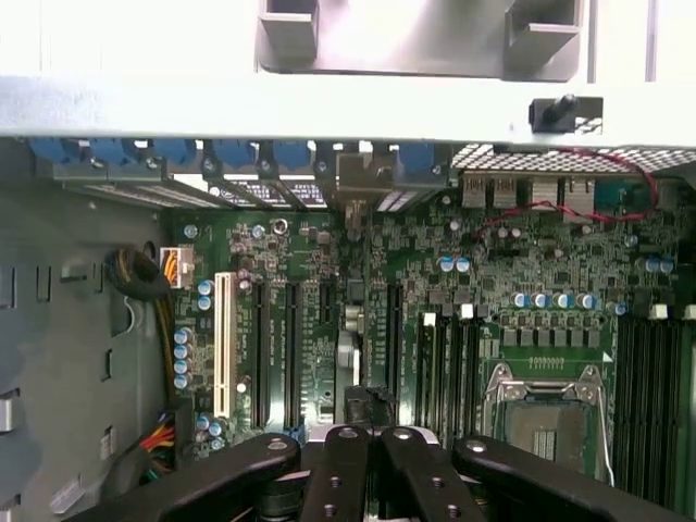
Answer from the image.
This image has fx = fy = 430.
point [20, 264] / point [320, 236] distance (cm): 15.0
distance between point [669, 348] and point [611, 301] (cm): 4.5
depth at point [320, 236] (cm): 26.1
